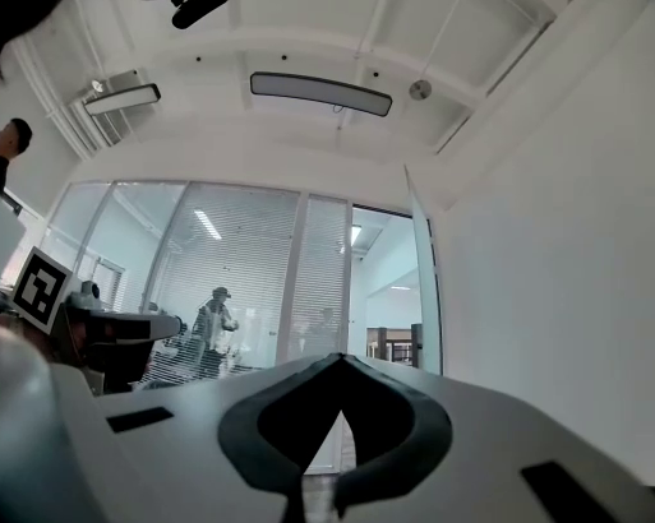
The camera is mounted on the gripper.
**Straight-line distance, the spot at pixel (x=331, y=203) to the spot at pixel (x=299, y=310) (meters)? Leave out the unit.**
1.03

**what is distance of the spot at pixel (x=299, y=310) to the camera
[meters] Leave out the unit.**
1.44

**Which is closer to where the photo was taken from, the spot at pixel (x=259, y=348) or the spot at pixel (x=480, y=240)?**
spot at pixel (x=259, y=348)

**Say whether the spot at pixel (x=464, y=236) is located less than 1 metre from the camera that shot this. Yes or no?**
No

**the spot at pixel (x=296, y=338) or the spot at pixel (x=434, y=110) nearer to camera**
spot at pixel (x=296, y=338)

